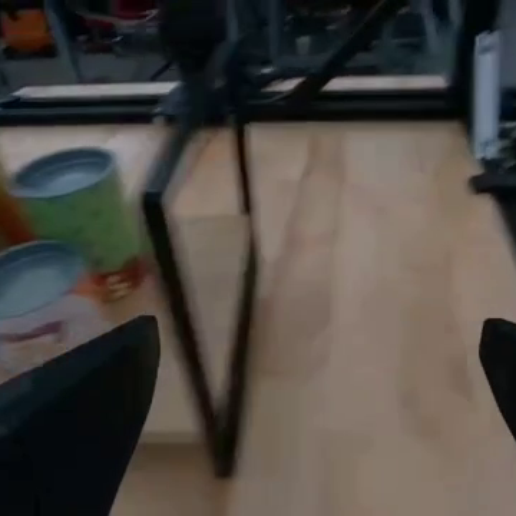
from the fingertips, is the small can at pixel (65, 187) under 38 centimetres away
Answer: Yes.
